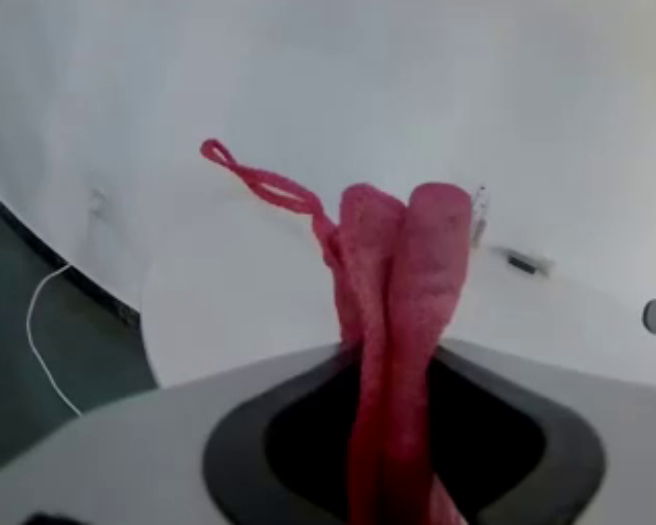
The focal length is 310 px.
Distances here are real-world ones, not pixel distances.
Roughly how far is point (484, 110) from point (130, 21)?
0.993 m

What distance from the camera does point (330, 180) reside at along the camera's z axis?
69.1cm

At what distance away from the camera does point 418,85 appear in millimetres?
564

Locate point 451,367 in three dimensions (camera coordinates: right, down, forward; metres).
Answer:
(0.034, 0.031, 0.085)

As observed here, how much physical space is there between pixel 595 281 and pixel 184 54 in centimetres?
120.6

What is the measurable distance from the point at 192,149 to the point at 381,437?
2.721 feet

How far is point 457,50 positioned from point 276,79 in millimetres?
416

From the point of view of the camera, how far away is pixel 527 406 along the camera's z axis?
0.059m

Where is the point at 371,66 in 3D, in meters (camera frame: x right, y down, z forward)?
(0.081, -0.417, 0.573)

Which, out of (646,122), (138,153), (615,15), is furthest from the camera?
(138,153)

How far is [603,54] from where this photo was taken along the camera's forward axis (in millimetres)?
417

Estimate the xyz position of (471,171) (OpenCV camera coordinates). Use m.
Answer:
(0.314, -0.192, 0.608)

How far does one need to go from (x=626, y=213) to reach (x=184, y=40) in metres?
1.209

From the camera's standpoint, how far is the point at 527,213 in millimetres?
607

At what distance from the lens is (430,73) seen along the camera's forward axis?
1.793 feet

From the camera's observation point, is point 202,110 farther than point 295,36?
Yes

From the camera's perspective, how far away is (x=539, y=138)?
0.540 m

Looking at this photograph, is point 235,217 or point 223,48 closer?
point 235,217

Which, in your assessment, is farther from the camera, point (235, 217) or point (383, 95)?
point (383, 95)

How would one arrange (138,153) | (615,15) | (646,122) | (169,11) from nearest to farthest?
(615,15), (646,122), (169,11), (138,153)

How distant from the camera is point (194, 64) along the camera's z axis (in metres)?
0.670

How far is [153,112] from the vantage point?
0.749m

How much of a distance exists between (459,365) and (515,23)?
73.6 centimetres
